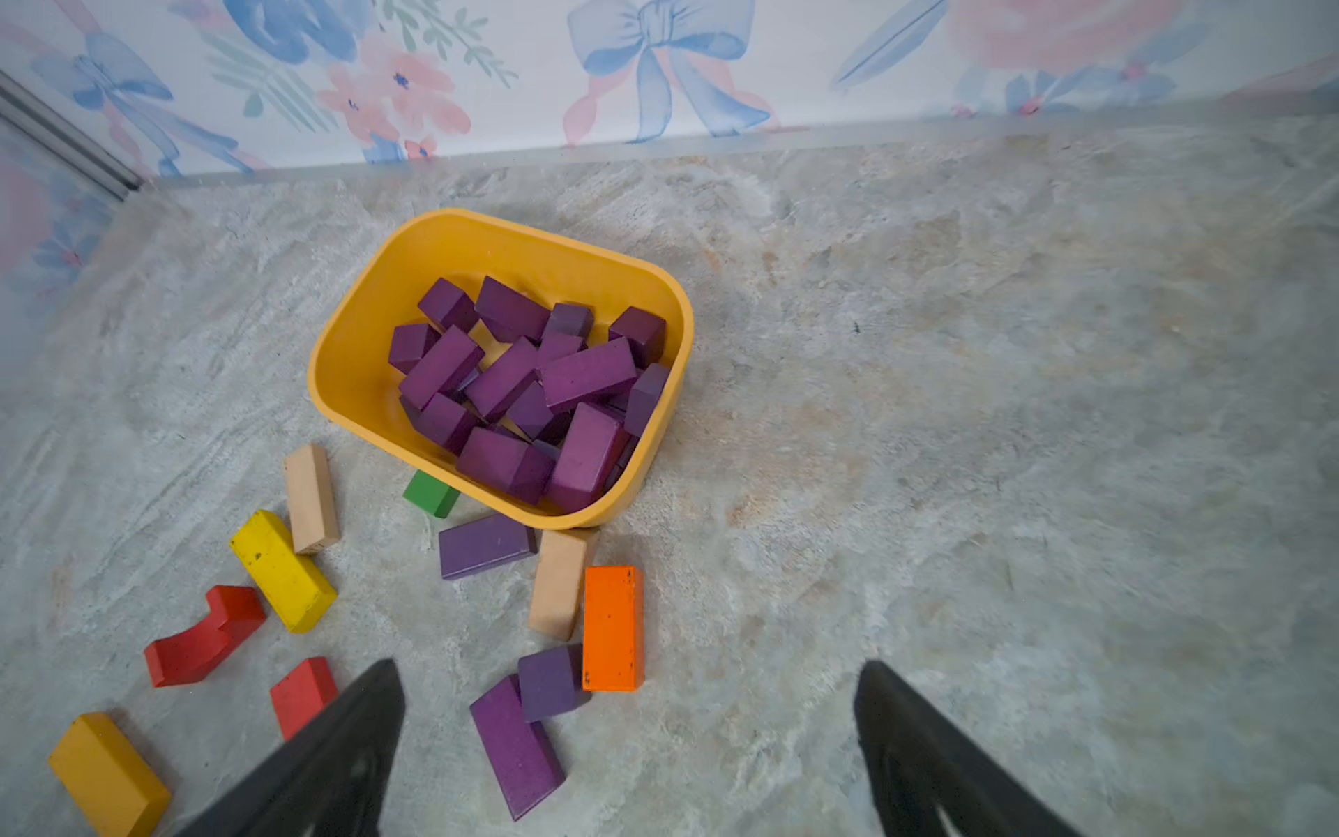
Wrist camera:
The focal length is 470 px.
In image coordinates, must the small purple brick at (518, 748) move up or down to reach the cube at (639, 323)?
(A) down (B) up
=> B
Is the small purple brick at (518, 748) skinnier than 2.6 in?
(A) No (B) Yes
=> B
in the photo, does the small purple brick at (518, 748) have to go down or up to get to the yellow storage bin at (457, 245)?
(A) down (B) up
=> B
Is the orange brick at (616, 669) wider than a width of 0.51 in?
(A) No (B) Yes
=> B
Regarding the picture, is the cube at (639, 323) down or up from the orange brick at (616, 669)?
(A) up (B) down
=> A
